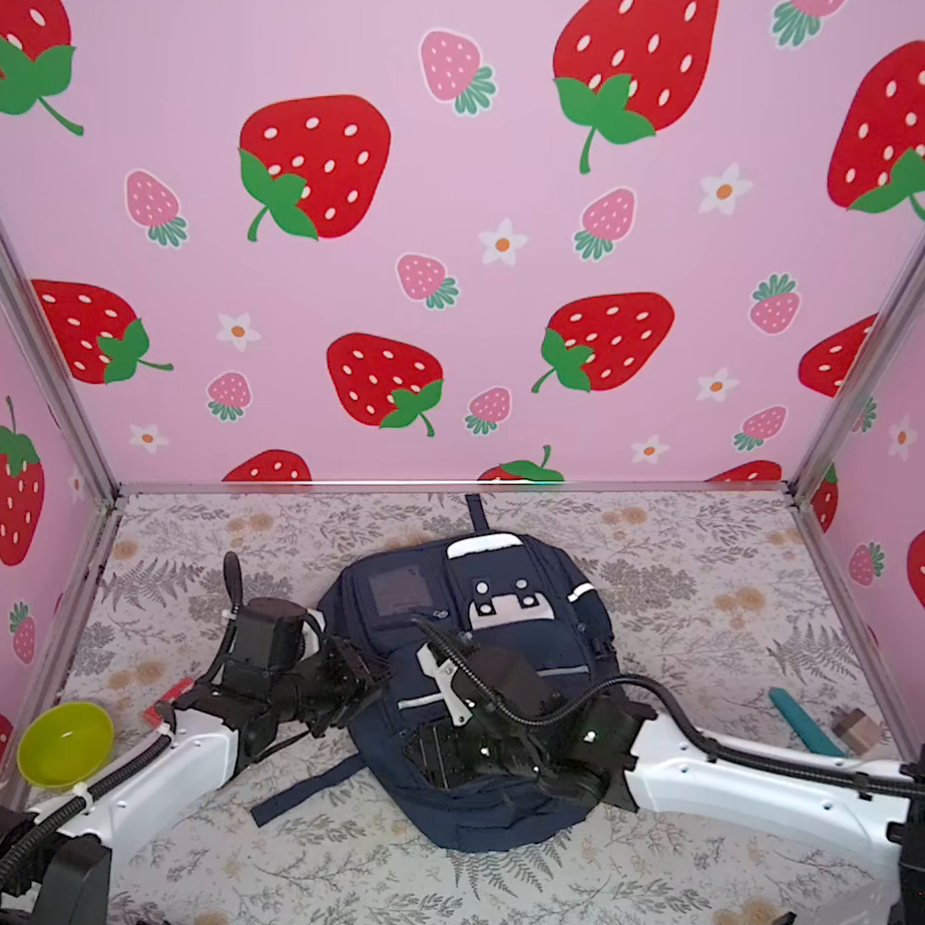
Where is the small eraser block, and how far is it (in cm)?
(862, 733), 93.4 cm
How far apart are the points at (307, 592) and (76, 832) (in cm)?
65.8
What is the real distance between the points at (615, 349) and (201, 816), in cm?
85.8
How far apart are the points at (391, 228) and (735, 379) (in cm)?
57.4
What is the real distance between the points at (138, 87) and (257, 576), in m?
0.64
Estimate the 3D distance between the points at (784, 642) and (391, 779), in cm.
60.5
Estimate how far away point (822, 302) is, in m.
1.03
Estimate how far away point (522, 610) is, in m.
0.99
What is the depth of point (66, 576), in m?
1.18
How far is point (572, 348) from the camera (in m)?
1.08
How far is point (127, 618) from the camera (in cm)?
107.7
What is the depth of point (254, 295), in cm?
101.9
